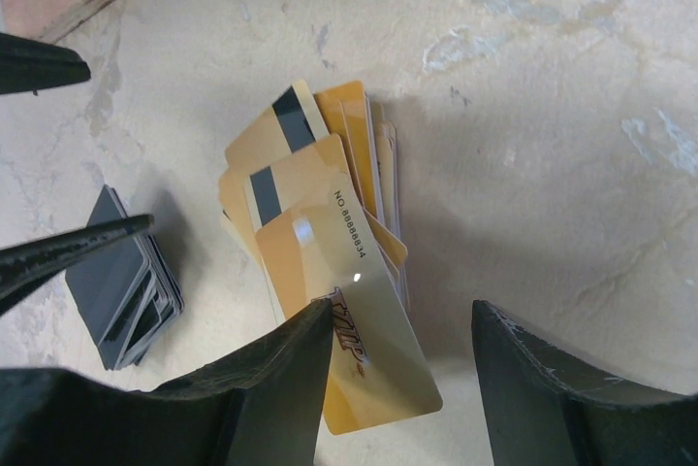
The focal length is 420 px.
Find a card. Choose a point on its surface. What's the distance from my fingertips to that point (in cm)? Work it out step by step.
Where the fingertips would meet: pixel (403, 313), depth: about 14.8 cm
Card: pixel (323, 259), depth: about 14.7 cm
Forward = object depth - fingertip depth = 14.7 - 14.8 = -0.1 cm
Right of the fingertips: about -2.8 cm
Down from the fingertips: about -1.9 cm
Distance = sqrt(forward^2 + right^2 + down^2) = sqrt((-0.1)^2 + (-2.8)^2 + (-1.9)^2) = 3.4 cm
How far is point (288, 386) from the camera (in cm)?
8.7
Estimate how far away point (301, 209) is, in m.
0.15
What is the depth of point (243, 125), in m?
0.21
